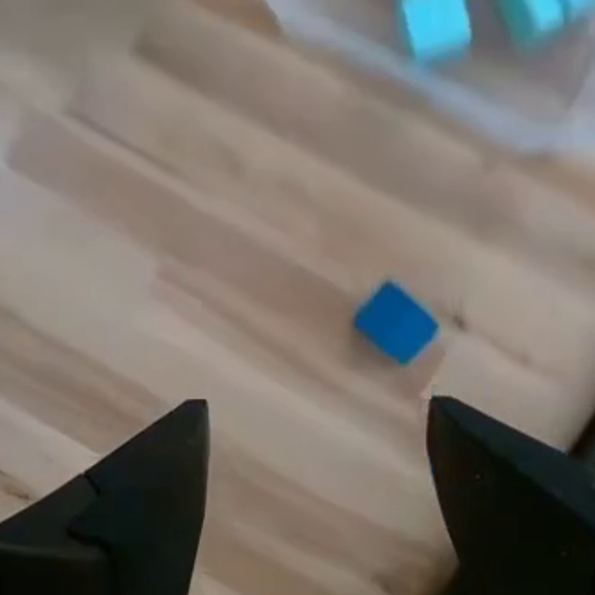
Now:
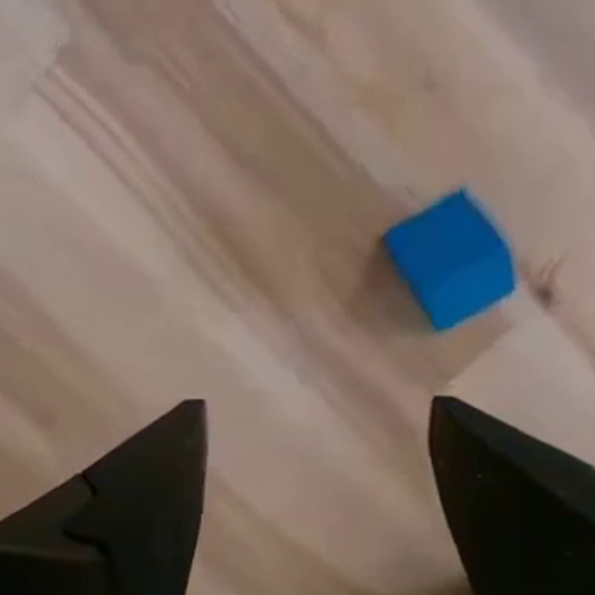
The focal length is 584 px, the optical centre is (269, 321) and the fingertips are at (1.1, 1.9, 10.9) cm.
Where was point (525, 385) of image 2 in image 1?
[469, 381]
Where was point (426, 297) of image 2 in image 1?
[387, 346]
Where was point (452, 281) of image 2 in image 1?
[394, 332]
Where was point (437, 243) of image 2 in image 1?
[382, 314]
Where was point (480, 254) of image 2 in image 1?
[405, 313]
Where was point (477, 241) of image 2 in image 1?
[403, 307]
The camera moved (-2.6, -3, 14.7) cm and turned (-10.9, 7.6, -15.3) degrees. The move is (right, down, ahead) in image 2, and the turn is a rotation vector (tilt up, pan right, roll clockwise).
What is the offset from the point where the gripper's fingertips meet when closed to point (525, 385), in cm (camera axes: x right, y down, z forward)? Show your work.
In image 1: (469, 381)
Lens distortion: small
Without the rotation = (469, 381) rotated by (10.9, -7.6, 15.3) degrees = (378, 309)
Parallax in x = 378 - 525 = -147 px
Pixels from centre = 378 - 269 = 109 px
Depth = (focal length × move right - pixels from centre × move ahead) / parallax = (584 × (-2.6) - 109 × 14.7) / (-147) = (-1518.4 - 1602.3) / (-147) = -3120.7 / (-147) = 21.2 cm
Right of the camera = (x - centre x) × depth / focal length = (525 - 269) × 21.2 / 584 = 9.3 cm
Down from the camera = (y - centre y) × depth / focal length = (385 - 321) × 21.2 / 584 = 2.3 cm
From the fingertips = (right, down, depth) - fingertips = (9.3, 2.3, 21.2) - (1.1, 1.9, 10.9) = (8.2, 0.4, 10.3) cm
If I closed now, would that point be between the fingertips? no
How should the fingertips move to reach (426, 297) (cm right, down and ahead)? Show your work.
In image 1: (387, 346)
Lens distortion: small
Without the rotation = (387, 346) rotated by (10.9, -7.6, 15.3) degrees = (313, 256)
Parallax in x = 313 - 426 = -113 px
Pixels from centre = 313 - 269 = 44 px
Depth = (focal length × move right - pixels from centre × move ahead) / parallax = (584 × (-2.6) - 44 × 14.7) / (-113) = (-1518.4 - 646.8) / (-113) = -2165.2 / (-113) = 19.2 cm
Right of the camera = (x - centre x) × depth / focal length = (426 - 269) × 19.2 / 584 = 5.2 cm
Down from the camera = (y - centre y) × depth / focal length = (297 - 321) × 19.2 / 584 = -0.8 cm
From the fingertips = (right, down, depth) - fingertips = (5.2, -0.8, 19.2) - (1.1, 1.9, 10.9) = (4.1, -2.7, 8.3) cm
If I closed now, would that point be between the fingertips? no
